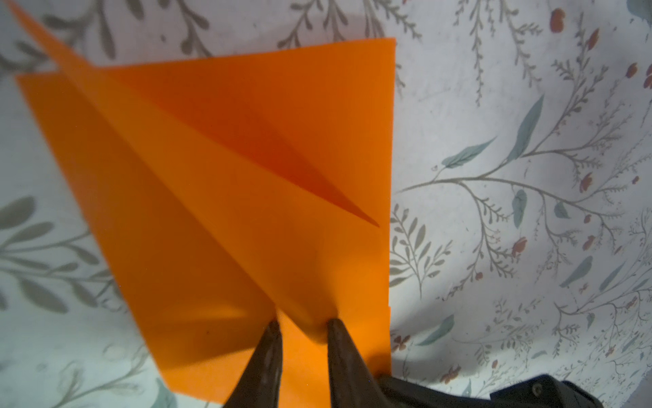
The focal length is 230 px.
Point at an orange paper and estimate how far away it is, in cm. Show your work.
Position in the image: (225, 162)
Edge pixels: (78, 203), (389, 207)
Span in pixels = sqrt((389 - 78)^2 + (207 - 203)^2) = 311 px
Physical span: about 9.9 cm
Distance = focal length * physical span / span in pixels = 230 * 9.9 / 311 = 7.3 cm
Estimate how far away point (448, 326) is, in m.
0.139
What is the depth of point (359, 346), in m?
0.111
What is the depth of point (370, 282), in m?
0.100
